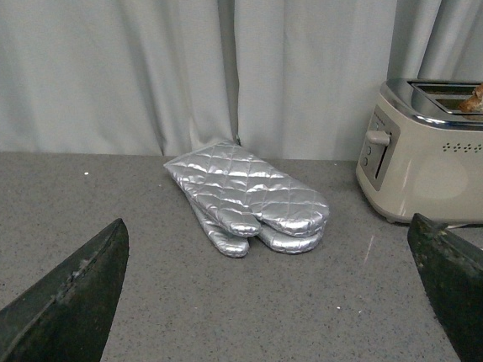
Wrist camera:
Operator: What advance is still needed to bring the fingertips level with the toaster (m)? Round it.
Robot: 0.31
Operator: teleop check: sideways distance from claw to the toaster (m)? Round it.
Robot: right: 0.25
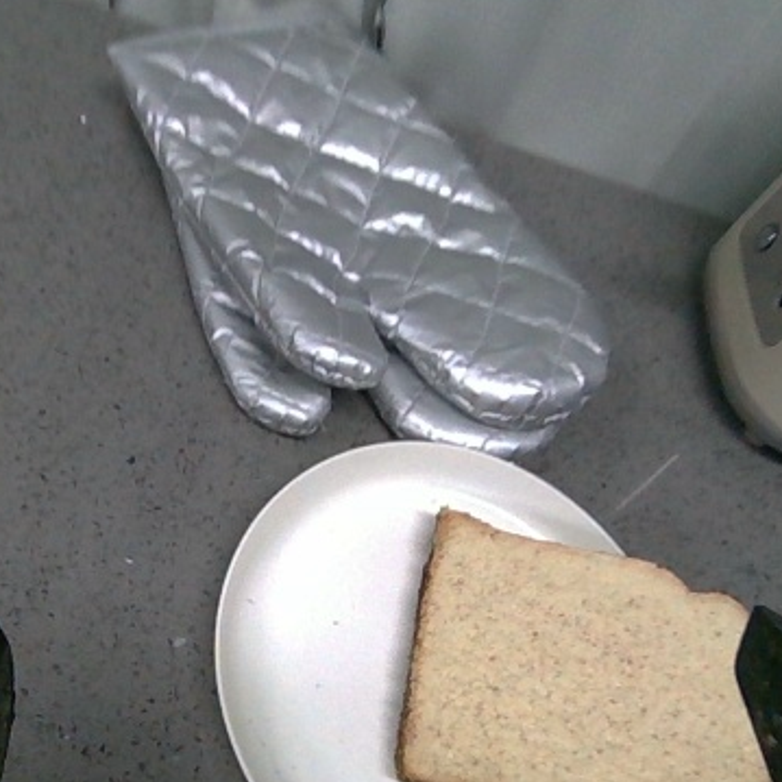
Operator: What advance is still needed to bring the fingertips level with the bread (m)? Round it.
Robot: 0.16
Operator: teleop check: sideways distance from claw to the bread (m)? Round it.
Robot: right: 0.10
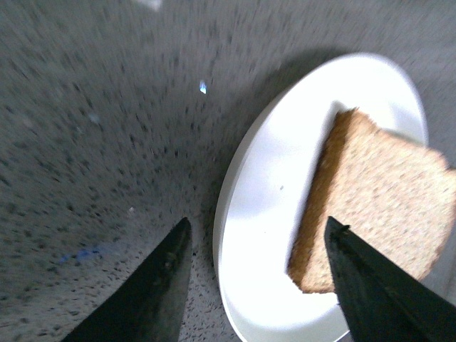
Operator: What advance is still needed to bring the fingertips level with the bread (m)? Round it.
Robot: 0.07
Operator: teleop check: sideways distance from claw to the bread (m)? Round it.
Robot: right: 0.09
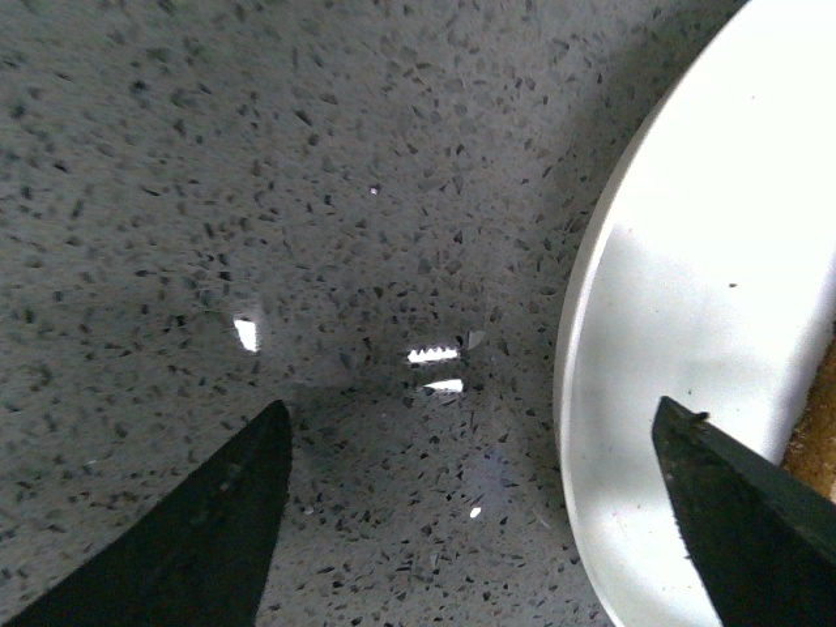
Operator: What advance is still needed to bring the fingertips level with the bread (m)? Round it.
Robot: 0.01
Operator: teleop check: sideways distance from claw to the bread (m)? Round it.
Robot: right: 0.08
